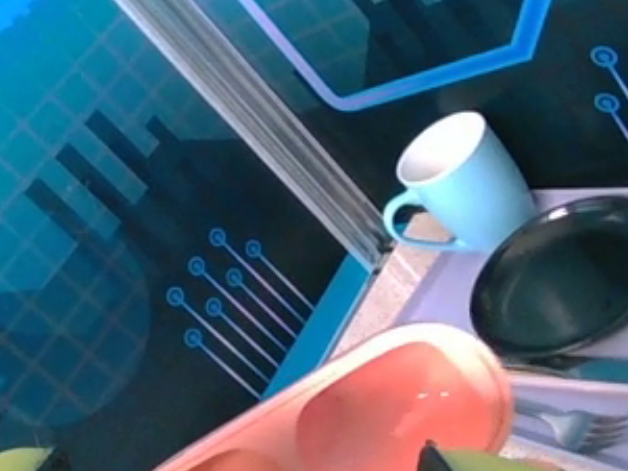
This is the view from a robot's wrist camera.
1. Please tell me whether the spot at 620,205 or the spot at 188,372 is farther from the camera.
The spot at 188,372
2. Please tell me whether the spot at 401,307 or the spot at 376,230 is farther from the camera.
The spot at 376,230
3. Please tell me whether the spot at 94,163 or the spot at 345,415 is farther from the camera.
The spot at 94,163
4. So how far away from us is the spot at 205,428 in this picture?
About 773mm
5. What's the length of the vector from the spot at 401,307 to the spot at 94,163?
About 305mm
